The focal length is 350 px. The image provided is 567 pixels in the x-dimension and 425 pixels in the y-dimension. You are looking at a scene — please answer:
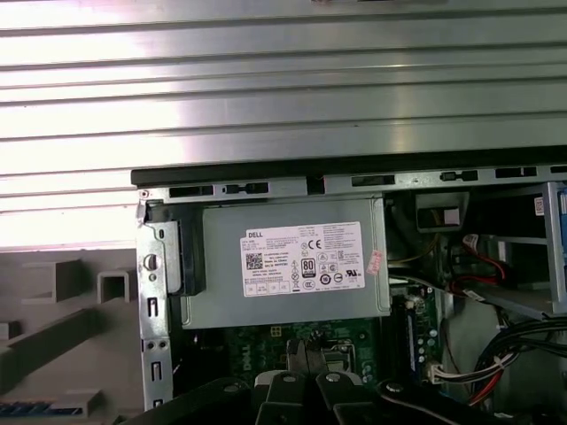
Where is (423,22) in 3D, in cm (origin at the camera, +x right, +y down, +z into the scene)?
(15.9, -21.9, 39.1)

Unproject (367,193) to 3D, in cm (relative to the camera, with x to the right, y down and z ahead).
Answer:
(5.3, -1.4, 22.2)

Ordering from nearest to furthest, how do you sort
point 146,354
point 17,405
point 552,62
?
point 146,354 < point 17,405 < point 552,62

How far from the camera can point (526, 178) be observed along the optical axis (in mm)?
220

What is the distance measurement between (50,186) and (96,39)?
0.556ft

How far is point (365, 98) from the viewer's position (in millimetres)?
387

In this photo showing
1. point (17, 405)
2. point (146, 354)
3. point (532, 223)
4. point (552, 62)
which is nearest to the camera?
point (146, 354)

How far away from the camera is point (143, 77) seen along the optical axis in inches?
15.05

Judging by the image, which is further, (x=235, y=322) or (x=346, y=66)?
(x=346, y=66)

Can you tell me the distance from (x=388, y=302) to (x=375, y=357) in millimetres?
167

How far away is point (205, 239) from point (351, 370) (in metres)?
0.229

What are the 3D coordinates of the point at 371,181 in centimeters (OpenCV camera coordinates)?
(5.5, -2.2, 21.7)

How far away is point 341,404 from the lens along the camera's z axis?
0.094m

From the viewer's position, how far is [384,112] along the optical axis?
388mm

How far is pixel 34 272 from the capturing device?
0.368m

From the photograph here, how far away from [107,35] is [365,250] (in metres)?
0.367

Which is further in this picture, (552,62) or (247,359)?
(552,62)

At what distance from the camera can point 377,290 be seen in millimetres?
224

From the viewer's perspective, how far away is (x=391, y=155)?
219 mm

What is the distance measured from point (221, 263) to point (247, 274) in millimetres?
18

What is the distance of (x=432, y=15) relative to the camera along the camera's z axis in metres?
0.392

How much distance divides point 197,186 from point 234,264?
5.4cm

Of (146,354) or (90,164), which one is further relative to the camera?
(90,164)
